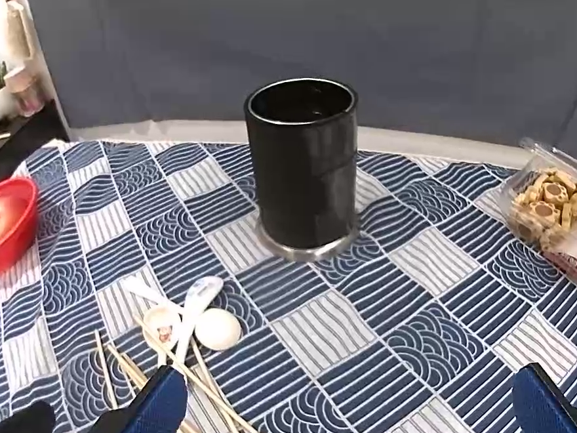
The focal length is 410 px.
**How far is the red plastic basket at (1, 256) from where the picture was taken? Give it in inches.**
Its depth is about 15.2 in.

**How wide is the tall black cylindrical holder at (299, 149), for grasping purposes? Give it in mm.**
Maybe 97 mm.

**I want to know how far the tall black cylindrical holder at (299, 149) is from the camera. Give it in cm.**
Roughly 33.6 cm.

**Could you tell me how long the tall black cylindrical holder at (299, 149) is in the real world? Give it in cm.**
Maybe 19.2 cm.

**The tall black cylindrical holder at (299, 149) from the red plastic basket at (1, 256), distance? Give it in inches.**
approx 16.5 in

